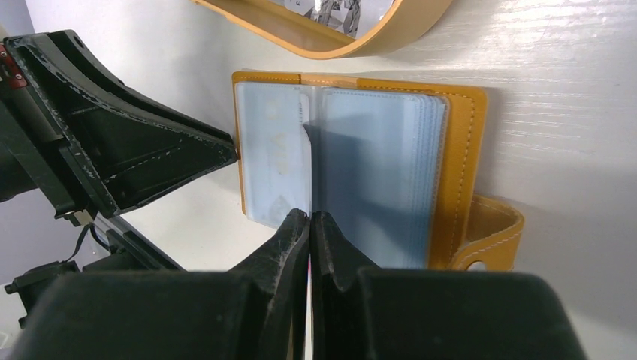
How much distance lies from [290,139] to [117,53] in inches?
10.56

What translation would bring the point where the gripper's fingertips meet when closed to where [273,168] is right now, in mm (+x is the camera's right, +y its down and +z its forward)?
(-24, -25, 56)

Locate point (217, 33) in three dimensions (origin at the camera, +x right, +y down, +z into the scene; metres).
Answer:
(-0.067, -0.099, 0.219)

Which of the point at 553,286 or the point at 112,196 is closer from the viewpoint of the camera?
the point at 553,286

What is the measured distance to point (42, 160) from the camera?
0.166 metres

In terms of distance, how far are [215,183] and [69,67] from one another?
13.6cm

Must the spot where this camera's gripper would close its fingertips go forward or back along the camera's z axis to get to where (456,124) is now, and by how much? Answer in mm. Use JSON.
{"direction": "back", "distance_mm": 18}

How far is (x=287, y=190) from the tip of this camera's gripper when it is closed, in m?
0.056

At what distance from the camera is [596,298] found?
118mm

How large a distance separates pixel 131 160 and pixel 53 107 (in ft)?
0.147

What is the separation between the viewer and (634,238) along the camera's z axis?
10.6 cm

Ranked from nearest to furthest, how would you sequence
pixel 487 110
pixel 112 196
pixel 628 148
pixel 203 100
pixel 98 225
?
pixel 628 148 → pixel 487 110 → pixel 112 196 → pixel 203 100 → pixel 98 225

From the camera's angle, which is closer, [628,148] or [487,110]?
[628,148]

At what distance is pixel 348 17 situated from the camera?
141 millimetres

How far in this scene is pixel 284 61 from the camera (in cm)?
18.6

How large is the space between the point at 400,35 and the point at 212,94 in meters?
0.170

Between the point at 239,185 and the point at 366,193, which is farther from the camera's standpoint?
the point at 239,185

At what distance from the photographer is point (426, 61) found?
0.438 ft

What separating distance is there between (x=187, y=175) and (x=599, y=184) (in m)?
0.206

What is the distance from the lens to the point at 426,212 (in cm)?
14.5

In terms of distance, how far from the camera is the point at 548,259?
0.407ft

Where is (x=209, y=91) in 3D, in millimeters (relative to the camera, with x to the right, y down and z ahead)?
(-81, -66, 245)

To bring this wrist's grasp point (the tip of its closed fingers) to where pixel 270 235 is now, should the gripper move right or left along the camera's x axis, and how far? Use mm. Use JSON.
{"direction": "left", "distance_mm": 31}

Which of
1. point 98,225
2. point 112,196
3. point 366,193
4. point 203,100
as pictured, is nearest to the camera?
point 366,193

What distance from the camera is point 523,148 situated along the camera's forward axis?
0.120 meters

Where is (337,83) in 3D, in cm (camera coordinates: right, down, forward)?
(1.1, -4.9, 16.6)

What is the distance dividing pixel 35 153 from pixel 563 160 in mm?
236
